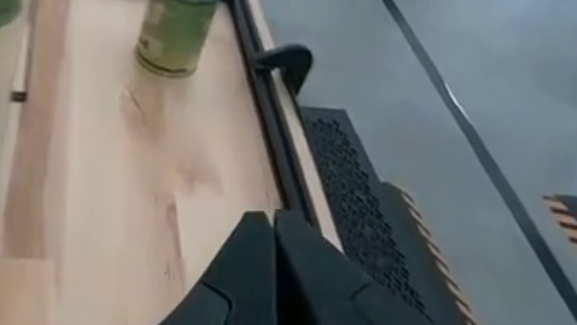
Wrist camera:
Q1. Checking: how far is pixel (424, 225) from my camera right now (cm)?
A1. 197.8

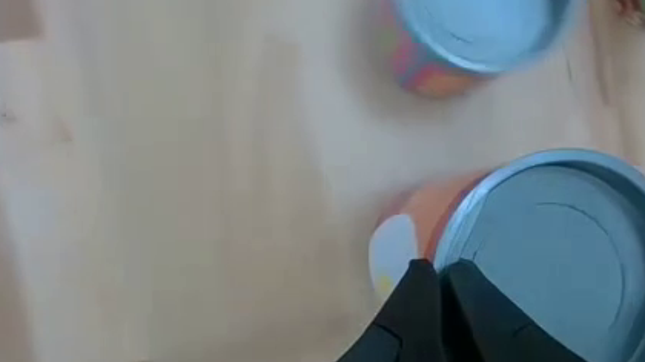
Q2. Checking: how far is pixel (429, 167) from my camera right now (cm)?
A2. 36.9

